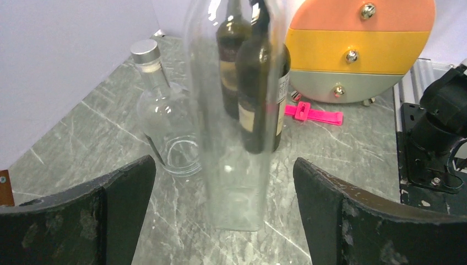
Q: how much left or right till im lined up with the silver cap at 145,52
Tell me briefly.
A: 9.5cm left.
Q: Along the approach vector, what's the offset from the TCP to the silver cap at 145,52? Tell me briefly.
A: Roughly 16.2cm.
